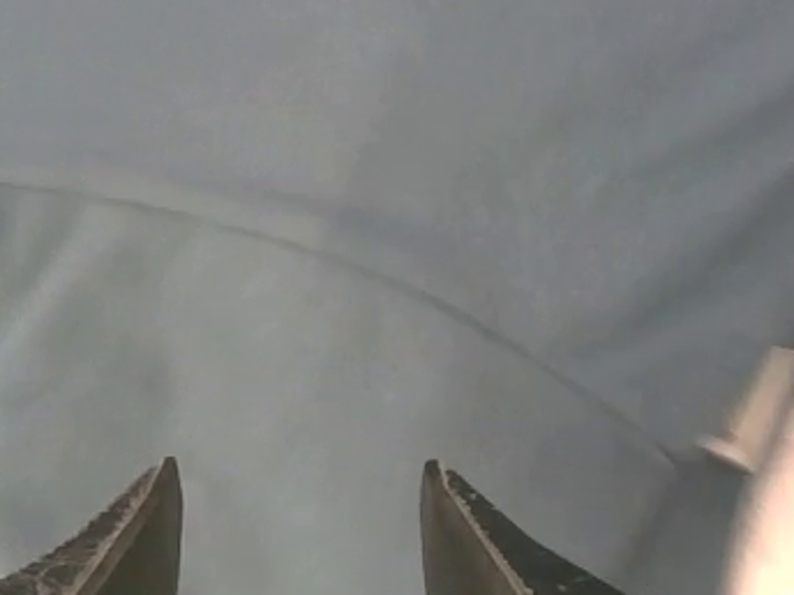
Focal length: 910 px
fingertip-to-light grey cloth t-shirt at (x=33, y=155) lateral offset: left: 7.1 centimetres
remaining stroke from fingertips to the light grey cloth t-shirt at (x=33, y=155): 11.8 centimetres
